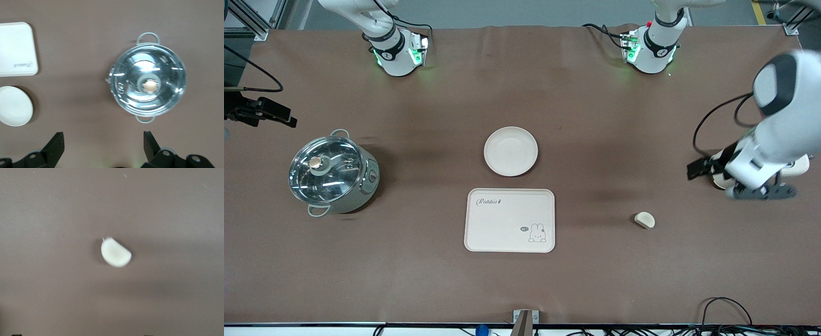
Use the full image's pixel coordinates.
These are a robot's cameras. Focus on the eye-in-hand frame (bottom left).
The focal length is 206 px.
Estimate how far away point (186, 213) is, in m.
0.429
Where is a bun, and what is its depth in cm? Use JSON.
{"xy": [115, 253], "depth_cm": 40.6}
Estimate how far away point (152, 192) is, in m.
0.419
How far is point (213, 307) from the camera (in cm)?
46.6
